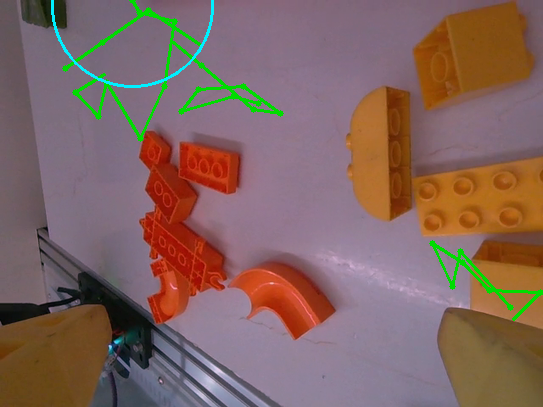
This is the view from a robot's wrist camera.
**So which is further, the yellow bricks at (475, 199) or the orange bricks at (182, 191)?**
The orange bricks, by depth.

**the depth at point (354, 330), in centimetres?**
22.1 centimetres or so.

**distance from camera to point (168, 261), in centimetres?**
31.6 centimetres from the camera.

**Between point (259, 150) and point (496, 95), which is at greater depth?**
Point (259, 150) sits farther back.

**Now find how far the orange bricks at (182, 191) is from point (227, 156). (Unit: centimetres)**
Around 6.3 centimetres.

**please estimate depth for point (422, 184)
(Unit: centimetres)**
Maybe 16.4 centimetres.

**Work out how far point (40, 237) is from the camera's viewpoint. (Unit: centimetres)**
66.1 centimetres.

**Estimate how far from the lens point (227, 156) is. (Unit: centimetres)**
Estimated at 25.9 centimetres.

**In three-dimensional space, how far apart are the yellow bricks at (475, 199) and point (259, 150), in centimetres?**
My estimate is 14.5 centimetres.

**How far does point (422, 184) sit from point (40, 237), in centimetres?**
73.4 centimetres

